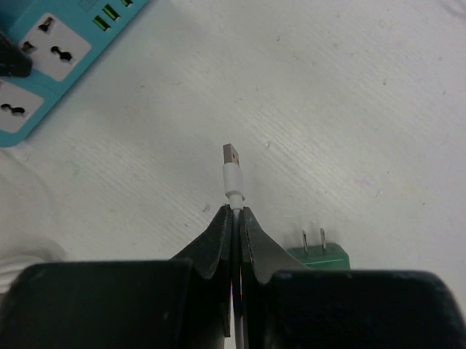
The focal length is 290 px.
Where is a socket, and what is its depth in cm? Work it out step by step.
Location: (55, 49)
Opposite edges: (36, 69), (69, 27)
Size in pixels = √((69 − 36)² + (69 − 27)²) = 53 px
Actual size ≈ 3.3 cm
Distance = focal length × actual size / size in pixels = 290 × 3.3 / 53 = 18.1 cm
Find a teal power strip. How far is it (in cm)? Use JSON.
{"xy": [63, 35], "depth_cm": 17.3}
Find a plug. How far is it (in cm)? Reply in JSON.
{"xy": [329, 256], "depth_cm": 19.2}
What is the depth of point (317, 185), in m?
0.21
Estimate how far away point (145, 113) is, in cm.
21.1
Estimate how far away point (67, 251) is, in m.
0.22
